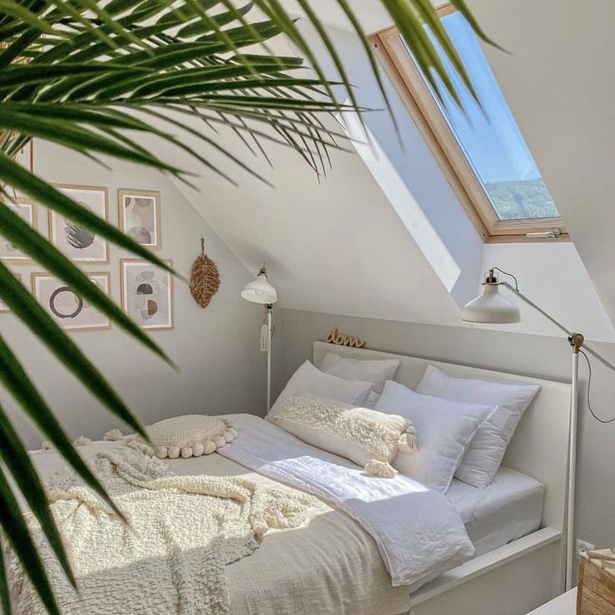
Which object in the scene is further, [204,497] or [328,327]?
[328,327]

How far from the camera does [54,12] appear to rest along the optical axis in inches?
22.0

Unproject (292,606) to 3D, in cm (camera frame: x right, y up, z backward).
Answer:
(-5, -98, -205)

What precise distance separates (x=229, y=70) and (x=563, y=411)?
274cm

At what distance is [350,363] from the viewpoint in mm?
3883

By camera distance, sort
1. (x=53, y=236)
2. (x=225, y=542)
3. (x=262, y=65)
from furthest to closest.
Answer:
1. (x=53, y=236)
2. (x=225, y=542)
3. (x=262, y=65)

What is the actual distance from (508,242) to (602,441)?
3.27 feet

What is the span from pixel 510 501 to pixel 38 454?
2297 mm

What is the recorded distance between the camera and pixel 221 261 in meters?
4.55

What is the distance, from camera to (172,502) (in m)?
2.57

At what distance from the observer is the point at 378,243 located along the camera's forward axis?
3311 millimetres

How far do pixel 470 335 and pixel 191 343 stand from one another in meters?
2.01

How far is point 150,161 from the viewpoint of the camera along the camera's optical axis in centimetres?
32

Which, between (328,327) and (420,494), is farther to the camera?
(328,327)

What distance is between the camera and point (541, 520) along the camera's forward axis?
2949 mm

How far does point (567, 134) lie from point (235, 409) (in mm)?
3324

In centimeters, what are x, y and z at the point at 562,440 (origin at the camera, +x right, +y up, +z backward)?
(116, -61, -287)

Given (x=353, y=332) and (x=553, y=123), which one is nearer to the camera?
(x=553, y=123)

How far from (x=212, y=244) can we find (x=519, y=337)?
2.29 meters

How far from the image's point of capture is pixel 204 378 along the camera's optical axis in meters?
4.56

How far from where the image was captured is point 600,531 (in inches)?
111

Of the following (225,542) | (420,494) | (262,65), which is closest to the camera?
(262,65)

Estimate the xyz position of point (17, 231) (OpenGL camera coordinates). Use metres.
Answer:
(-0.13, 0.03, -0.28)
